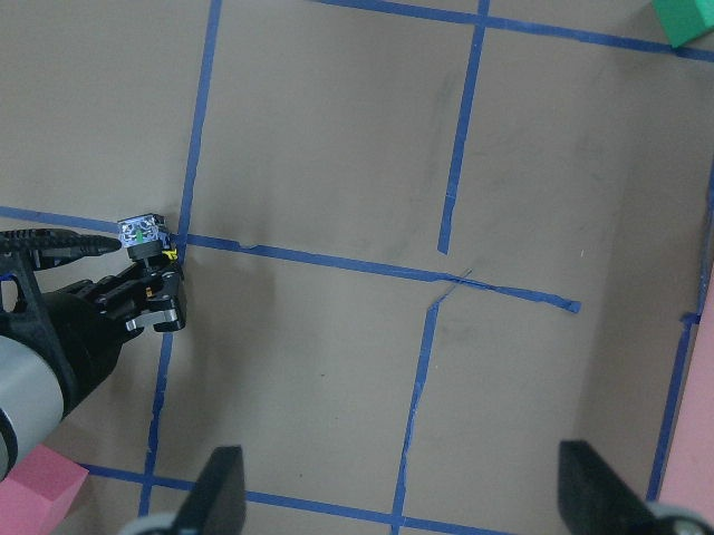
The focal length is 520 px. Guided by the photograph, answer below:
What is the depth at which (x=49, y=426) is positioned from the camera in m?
0.303

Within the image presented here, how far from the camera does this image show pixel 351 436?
501mm

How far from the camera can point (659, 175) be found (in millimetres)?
479

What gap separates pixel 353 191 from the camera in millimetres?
486

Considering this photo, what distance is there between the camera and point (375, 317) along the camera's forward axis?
0.493 meters

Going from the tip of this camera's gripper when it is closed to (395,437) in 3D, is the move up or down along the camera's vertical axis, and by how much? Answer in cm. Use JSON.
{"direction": "down", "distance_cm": 10.8}

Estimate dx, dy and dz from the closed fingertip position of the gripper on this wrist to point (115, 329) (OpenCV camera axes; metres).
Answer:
(-0.189, -0.013, 0.210)

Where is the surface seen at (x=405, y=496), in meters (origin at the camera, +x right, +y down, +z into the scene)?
(0.041, 0.228, 0.504)

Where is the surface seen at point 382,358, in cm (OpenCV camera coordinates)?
(1.8, 9.1, 49.6)

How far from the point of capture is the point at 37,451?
1.619 feet

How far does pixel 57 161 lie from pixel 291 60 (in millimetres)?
242

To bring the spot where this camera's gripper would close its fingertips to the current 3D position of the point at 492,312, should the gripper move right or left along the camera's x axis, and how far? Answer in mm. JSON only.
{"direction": "right", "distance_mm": 112}

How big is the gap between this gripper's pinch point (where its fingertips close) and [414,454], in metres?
0.365

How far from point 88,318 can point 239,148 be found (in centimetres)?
21.2

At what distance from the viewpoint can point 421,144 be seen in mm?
482

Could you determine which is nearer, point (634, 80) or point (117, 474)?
point (634, 80)

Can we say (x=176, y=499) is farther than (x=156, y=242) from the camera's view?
Yes

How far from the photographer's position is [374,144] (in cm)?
48.3

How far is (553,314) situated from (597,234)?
0.281 feet

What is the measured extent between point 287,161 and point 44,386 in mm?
276

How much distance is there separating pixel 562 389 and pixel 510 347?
65 millimetres

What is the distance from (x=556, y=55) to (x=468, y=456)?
38.8 cm

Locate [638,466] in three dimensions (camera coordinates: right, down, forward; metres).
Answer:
(0.266, 0.196, 0.496)

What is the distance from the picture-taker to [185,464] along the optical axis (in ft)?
1.664
